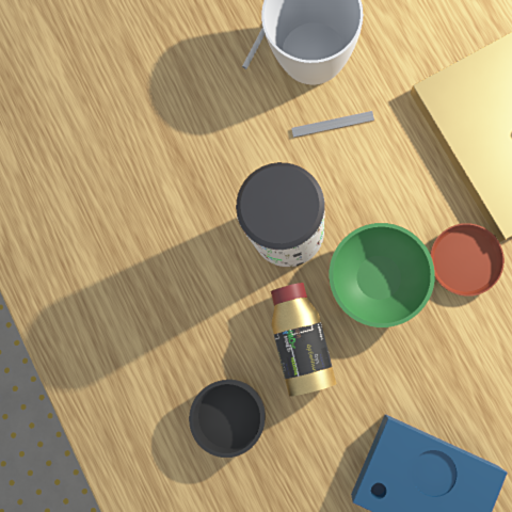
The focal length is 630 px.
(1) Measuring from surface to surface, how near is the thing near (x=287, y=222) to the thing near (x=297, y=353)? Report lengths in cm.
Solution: ~1.8 cm
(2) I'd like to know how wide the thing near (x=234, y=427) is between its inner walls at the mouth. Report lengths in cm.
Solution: ~5.8 cm
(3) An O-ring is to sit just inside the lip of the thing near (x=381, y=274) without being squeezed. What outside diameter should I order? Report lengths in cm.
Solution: ~8.4 cm
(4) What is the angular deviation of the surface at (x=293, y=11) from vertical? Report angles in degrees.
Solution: ~11°
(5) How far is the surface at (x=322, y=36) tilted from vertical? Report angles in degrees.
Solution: ~90°
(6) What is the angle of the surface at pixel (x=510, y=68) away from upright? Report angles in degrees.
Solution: ~90°
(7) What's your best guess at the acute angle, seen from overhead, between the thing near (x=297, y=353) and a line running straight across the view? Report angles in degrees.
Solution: ~76°
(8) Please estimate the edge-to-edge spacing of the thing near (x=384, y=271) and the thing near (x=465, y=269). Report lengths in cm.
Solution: ~0.9 cm
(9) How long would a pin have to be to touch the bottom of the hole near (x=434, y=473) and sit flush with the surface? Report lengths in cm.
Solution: ~0.3 cm
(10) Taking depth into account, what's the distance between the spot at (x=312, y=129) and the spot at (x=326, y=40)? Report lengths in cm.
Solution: ~9.0 cm
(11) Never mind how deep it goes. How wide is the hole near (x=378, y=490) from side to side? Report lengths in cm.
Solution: ~1.3 cm
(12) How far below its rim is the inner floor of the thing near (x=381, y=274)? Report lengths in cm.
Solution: ~2.7 cm
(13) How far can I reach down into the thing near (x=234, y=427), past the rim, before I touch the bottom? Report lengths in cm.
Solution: ~1.9 cm
